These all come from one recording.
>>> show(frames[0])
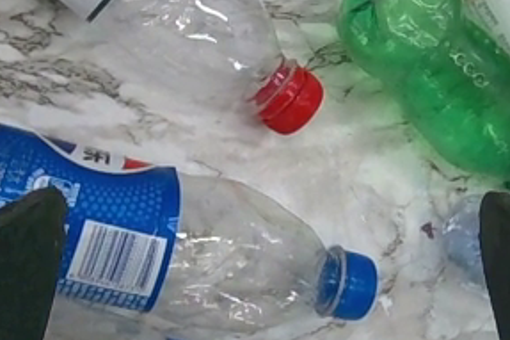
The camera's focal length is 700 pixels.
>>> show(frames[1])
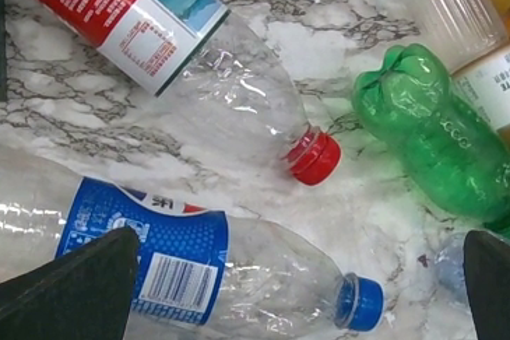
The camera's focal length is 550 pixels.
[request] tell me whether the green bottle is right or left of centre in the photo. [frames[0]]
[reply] Right.
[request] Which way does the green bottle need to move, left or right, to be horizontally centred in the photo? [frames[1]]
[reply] Left.
